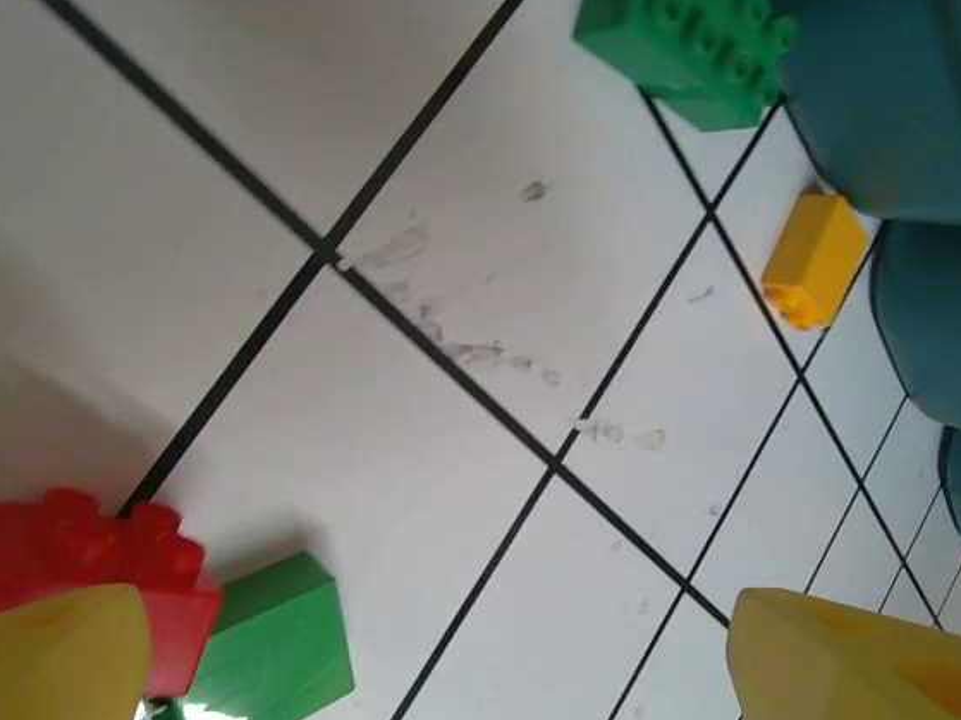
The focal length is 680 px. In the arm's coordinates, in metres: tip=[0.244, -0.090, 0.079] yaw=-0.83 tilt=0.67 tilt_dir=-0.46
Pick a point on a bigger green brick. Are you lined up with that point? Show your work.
Bigger green brick: pixel (688, 33)
Where the gripper would land if lowered vertically: (245, 466)
Offset right in the picture ~ 0.113 m
Offset up in the picture ~ 0.098 m
Picture right, in the arm's axes = (cos(yaw), sin(yaw)) = (cos(-0.83), sin(-0.83)) = (0.675, -0.738)
Picture up, in the arm's axes = (-sin(yaw), cos(yaw)) = (0.738, 0.675)
Move = offset right * picture right + offset up * picture up = 0.113 * (0.675, -0.738) + 0.098 * (0.738, 0.675) = (0.149, -0.017) m
Goal = tip + move = (0.244, -0.090) + (0.149, -0.017) = (0.393, -0.107) m
Distance to move = sqrt(0.149**2 + (-0.017)**2) = 0.150 m
Lined up (within 0.02 m)? 0.150 >= 0.02, so no
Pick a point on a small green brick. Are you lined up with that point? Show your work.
Small green brick: pixel (269, 652)
Where the gripper would land if lowered vertically: (245, 466)
Offset right in the picture ~ -0.003 m
Offset up in the picture ~ -0.038 m
Picture right, in the arm's axes = (cos(yaw), sin(yaw)) = (cos(-0.83), sin(-0.83)) = (0.675, -0.738)
Picture up, in the arm's axes = (-sin(yaw), cos(yaw)) = (0.738, 0.675)
Move = offset right * picture right + offset up * picture up = -0.003 * (0.675, -0.738) + (-0.038) * (0.738, 0.675) = (-0.030, -0.023) m
Goal = tip + move = (0.244, -0.090) + (-0.030, -0.023) = (0.214, -0.113) m
Distance to move = sqrt((-0.030)**2 + (-0.023)**2) = 0.038 m
Lined up (within 0.02 m)? 0.038 >= 0.02, so no
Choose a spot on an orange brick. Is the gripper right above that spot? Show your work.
Orange brick: pixel (814, 260)
Where the gripper would land if lowered vertically: (245, 466)
Offset right in the picture ~ 0.204 m
Offset up in the picture ~ 0.037 m
Picture right, in the arm's axes = (cos(yaw), sin(yaw)) = (cos(-0.83), sin(-0.83)) = (0.675, -0.738)
Picture up, in the arm's axes = (-sin(yaw), cos(yaw)) = (0.738, 0.675)
Move = offset right * picture right + offset up * picture up = 0.204 * (0.675, -0.738) + 0.037 * (0.738, 0.675) = (0.165, -0.126) m
Goal = tip + move = (0.244, -0.090) + (0.165, -0.126) = (0.409, -0.216) m
Distance to move = sqrt(0.165**2 + (-0.126)**2) = 0.208 m
Lined up (within 0.02 m)? 0.208 >= 0.02, so no
